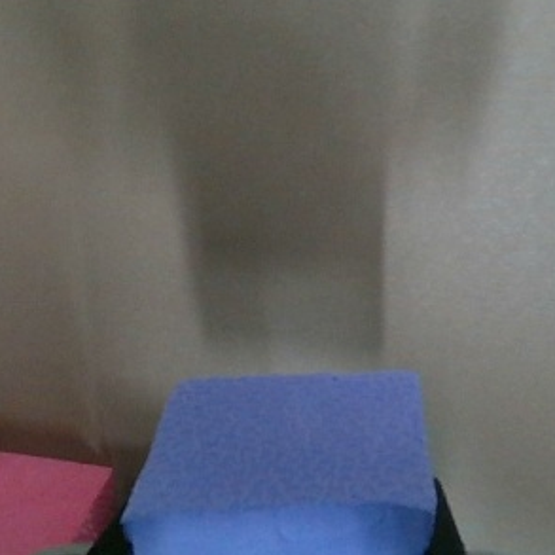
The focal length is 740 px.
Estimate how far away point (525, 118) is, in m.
0.216
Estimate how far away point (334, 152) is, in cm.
22.6
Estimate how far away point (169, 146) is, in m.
0.231
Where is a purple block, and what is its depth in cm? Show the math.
Position in the image: (279, 516)
Endpoints: (133, 539), (427, 539)
Span in pixels = 427 - 133 = 294 px
Actual span ≈ 5.1 cm
Depth = focal length × actual span / span in pixels = 740 × 5.1 / 294 = 12.8 cm
